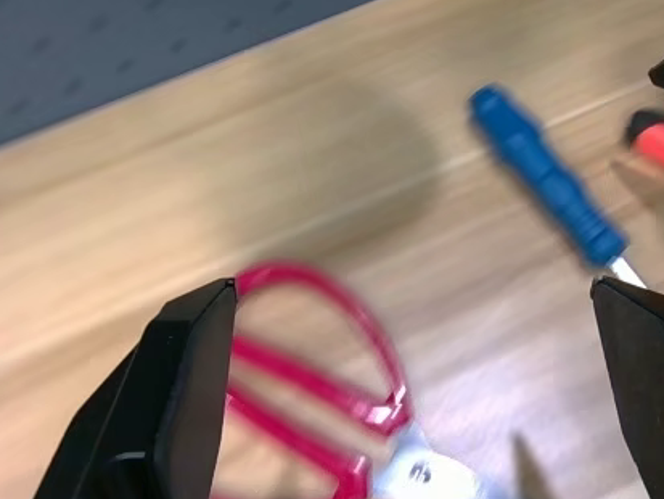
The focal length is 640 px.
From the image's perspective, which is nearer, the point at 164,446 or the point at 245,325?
the point at 164,446

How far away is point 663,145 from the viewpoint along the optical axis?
23.9 cm

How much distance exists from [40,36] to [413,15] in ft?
0.519

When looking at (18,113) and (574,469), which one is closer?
(574,469)

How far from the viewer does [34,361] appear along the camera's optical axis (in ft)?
0.833

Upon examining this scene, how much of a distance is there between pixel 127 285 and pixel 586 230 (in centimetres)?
17.9

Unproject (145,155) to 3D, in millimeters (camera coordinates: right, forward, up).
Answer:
(-80, 288, 41)

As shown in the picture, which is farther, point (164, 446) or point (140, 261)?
point (140, 261)

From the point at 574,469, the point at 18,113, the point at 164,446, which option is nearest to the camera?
the point at 164,446

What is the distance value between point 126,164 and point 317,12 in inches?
4.39

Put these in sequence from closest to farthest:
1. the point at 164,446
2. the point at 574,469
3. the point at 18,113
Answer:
the point at 164,446 < the point at 574,469 < the point at 18,113

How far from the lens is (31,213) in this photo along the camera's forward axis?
0.932ft

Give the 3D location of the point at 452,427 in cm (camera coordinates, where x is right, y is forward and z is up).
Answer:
(4.3, 21.7, -6.3)

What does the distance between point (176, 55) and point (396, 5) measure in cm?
10.4

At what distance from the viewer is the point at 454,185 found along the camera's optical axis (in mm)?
258

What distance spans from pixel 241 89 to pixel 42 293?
0.122 metres

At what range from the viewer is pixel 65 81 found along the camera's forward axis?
28.2 cm

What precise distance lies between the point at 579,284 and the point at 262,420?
127 mm

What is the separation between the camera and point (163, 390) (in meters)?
0.091

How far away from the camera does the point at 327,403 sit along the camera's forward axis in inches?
8.87

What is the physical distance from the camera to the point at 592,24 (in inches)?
11.16

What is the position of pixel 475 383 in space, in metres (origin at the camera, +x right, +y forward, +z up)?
(0.052, 0.223, -0.048)

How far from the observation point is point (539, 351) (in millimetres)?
223
